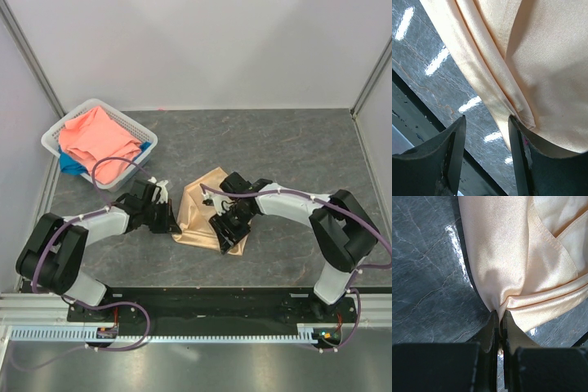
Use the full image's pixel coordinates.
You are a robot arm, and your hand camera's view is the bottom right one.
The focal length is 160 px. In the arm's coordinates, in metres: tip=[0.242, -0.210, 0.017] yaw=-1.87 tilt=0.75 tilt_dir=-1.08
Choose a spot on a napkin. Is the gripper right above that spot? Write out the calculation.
Napkin: at (533, 257)
Going straight down, the gripper lands at: (495, 310)
Offset right in the image ≈ 0.043 m
Offset up in the image ≈ 0.048 m
Image right, in the arm's axes = (cos(yaw), sin(yaw)) = (cos(-1.87), sin(-1.87)) = (-0.295, -0.956)
Image up, in the arm's axes = (-sin(yaw), cos(yaw)) = (0.956, -0.295)
Move = offset right · image right + offset up · image up = 0.043 · (-0.295, -0.956) + 0.048 · (0.956, -0.295) = (0.033, -0.055) m
Target = tip + move = (0.242, -0.210) + (0.033, -0.055) = (0.275, -0.265) m
Distance to move = √(0.033² + (-0.055)²) = 0.064 m
Lined up (within 0.02 m)? 0.064 ≥ 0.02, so no
